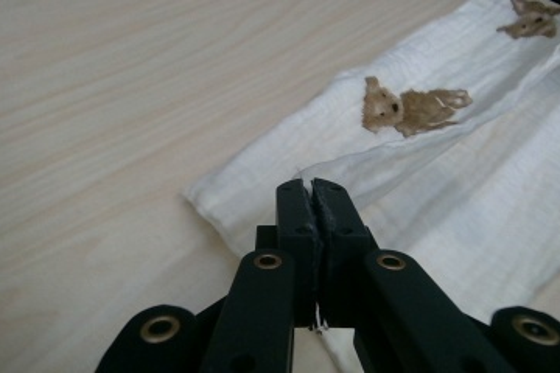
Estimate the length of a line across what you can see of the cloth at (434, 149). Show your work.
Real size ≈ 16.9 cm
Opposite edges: (370, 64), (537, 287)
Apparent size = √((537 - 370)² + (287 - 64)²) = 279 px
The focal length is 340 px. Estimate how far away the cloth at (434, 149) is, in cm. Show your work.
Distance from the camera = focal length × real size / apparent size = 340 × 16.9 / 279 = 20.6 cm
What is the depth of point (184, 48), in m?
0.250
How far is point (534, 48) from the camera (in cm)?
26.0
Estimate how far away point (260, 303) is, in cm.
6.0
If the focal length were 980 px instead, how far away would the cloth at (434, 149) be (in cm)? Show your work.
Distance from the camera = focal length × real size / apparent size = 980 × 16.9 / 279 = 59.4 cm
